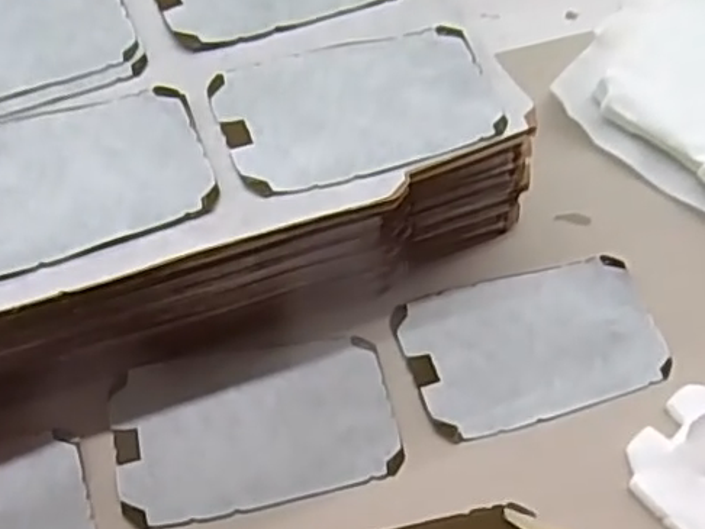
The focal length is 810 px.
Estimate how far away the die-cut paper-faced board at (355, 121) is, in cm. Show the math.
Opposite edges: (230, 149), (492, 84)
Physical size ~ 11.8 cm
Size in pixels = sqrt((492 - 230)**2 + (149 - 84)**2) = 270 px
Depth = focal length * physical size / size in pixels = 810 * 11.8 / 270 = 35.4 cm
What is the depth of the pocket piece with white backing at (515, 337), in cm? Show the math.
Opposite edges: (419, 389), (653, 320)
Physical size ~ 11.4 cm
Size in pixels = sqrt((653 - 419)**2 + (389 - 320)**2) = 244 px
Depth = focal length * physical size / size in pixels = 810 * 11.4 / 244 = 37.8 cm
